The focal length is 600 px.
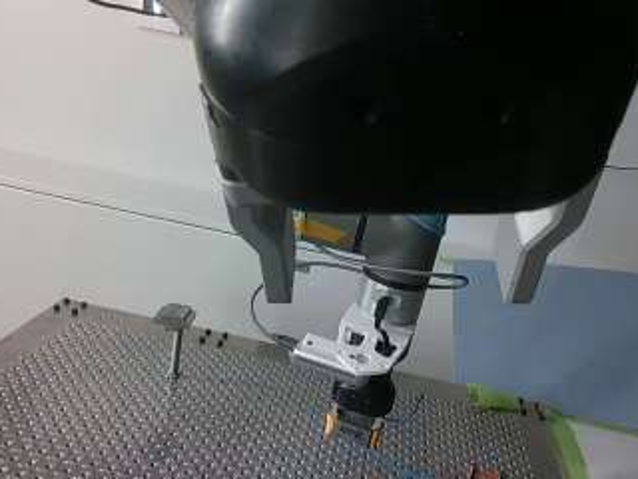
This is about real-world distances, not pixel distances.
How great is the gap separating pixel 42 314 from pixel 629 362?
40.65 inches

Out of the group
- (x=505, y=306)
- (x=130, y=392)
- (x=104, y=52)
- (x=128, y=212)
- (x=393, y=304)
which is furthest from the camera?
(x=104, y=52)

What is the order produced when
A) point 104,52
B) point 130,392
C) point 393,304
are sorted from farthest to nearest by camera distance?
point 104,52
point 130,392
point 393,304

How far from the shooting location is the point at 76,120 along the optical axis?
1690 millimetres

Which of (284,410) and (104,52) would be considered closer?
(284,410)

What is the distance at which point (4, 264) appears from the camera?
1549 mm

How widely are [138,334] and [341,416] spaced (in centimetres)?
41.6

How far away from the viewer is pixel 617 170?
1495mm

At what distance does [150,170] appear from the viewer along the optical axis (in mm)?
1710

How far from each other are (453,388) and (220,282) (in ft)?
2.310

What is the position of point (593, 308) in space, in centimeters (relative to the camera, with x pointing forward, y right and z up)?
(125.6, 58.2, -14.6)

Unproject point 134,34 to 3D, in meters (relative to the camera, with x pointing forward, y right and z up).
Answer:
(1.599, -0.468, 0.521)

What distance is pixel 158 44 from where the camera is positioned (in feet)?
5.246

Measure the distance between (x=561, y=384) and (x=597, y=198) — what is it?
0.648m

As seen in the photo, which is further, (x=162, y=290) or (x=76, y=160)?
(x=76, y=160)

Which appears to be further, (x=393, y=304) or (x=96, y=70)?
(x=96, y=70)

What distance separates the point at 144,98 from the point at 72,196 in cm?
34.1

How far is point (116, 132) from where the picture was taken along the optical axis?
5.539 ft

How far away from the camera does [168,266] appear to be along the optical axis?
1.495 metres

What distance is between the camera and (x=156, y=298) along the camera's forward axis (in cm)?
152.4

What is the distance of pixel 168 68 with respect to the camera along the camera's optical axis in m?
1.616

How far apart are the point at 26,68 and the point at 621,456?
1.640m

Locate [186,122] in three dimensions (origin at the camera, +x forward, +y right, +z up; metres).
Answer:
(1.657, -0.353, 0.311)
